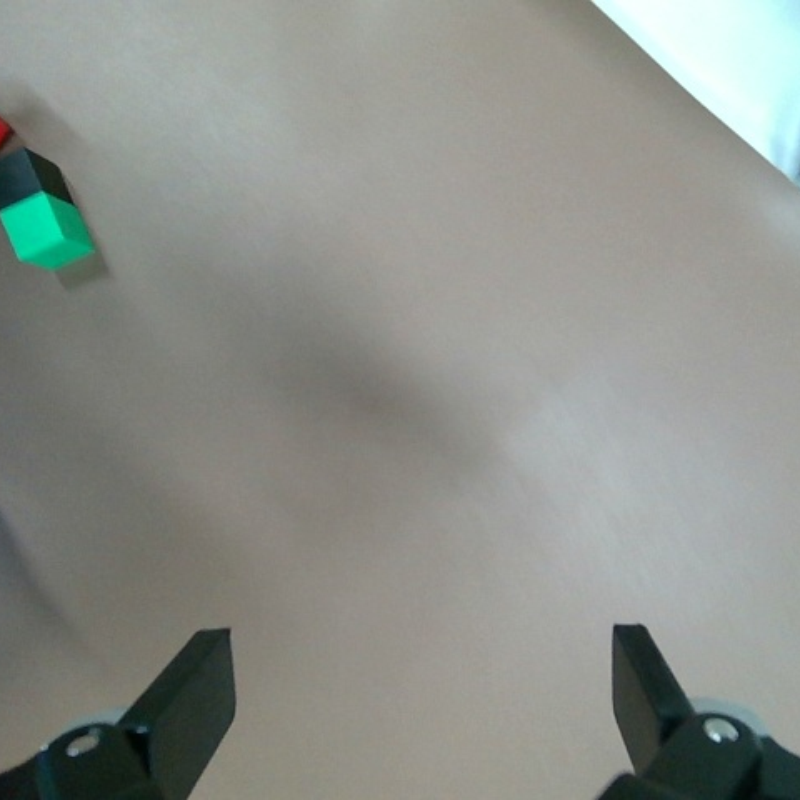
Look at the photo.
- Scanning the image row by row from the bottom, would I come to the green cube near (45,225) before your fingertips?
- no
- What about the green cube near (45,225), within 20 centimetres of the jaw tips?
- no
